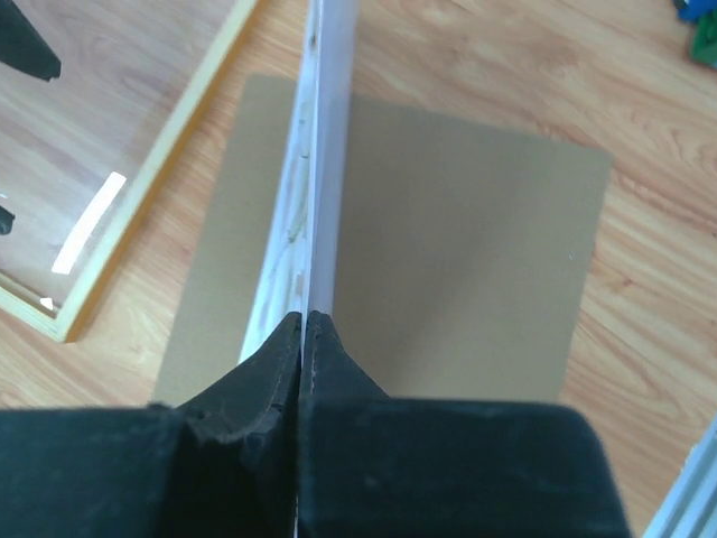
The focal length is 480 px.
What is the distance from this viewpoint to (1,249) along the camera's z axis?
0.390 metres

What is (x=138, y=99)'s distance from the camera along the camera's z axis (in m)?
0.402

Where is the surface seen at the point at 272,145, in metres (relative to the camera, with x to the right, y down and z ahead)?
(-0.072, -0.103, 0.396)

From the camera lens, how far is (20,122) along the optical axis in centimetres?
40.1

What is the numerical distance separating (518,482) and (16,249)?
47.3 centimetres

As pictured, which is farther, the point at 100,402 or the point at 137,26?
the point at 137,26

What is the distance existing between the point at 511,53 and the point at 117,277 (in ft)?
1.234

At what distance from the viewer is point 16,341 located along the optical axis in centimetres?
38.3

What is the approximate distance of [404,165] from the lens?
394mm

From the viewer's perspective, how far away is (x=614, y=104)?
39.7cm

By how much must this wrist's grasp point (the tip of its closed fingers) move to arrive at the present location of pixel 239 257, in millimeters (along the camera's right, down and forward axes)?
(-80, -27, 239)

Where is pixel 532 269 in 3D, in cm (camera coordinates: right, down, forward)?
(13.4, 0.0, 38.4)

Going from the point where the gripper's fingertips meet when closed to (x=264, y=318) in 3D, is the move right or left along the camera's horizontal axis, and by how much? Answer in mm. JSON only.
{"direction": "left", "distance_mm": 58}

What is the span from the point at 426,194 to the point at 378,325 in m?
0.112

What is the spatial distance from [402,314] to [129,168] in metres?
0.261

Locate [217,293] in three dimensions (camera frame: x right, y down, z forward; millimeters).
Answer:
(-115, 20, 385)

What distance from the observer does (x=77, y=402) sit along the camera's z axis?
0.378 meters

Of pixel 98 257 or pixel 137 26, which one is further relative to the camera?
pixel 137 26

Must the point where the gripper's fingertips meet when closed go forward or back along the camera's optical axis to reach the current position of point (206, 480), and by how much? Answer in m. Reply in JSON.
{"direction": "back", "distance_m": 0.102}

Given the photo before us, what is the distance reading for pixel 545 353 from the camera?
378 mm

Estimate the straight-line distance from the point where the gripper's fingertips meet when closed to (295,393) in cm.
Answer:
6.2

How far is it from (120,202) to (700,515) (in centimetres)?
51.8

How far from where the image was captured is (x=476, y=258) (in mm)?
386

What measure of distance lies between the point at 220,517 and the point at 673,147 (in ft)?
1.467
